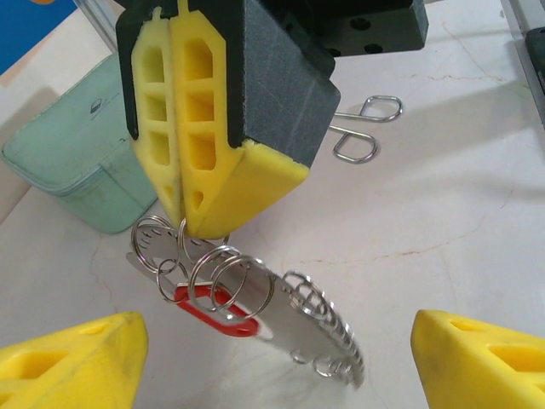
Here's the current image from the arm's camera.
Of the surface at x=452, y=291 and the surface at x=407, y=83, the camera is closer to the surface at x=452, y=291.
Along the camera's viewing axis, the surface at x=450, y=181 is 31 cm out.
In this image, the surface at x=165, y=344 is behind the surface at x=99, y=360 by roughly 23 cm.
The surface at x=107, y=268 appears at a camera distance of 38 cm.
